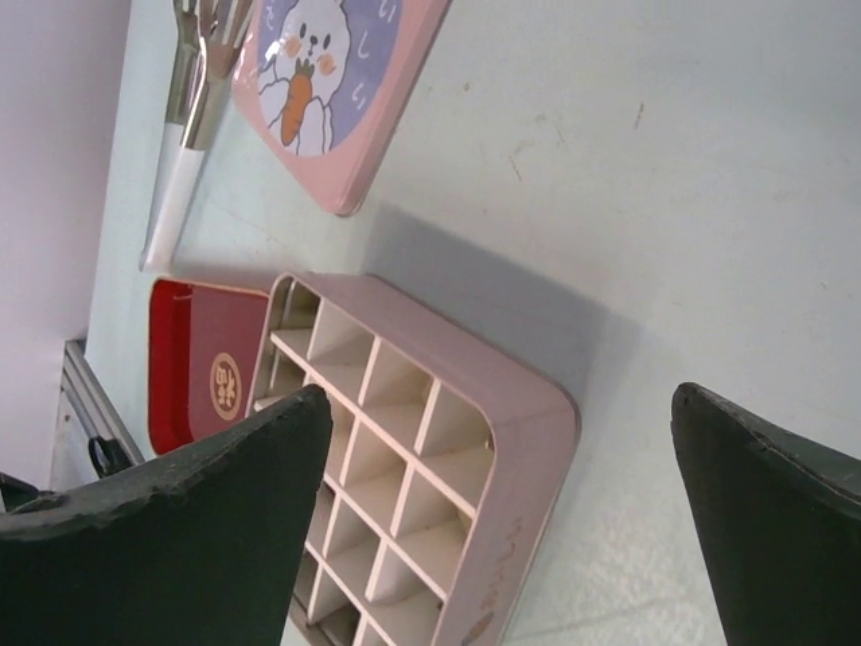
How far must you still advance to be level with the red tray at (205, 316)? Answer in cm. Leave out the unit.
24.4
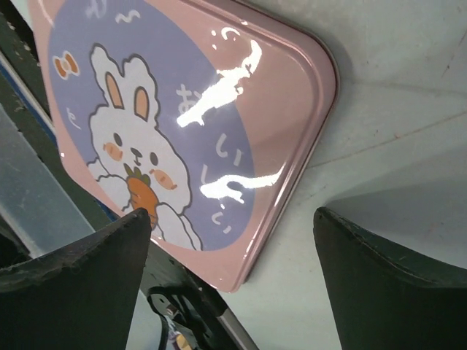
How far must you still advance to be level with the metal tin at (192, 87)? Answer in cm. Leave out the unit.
3.8
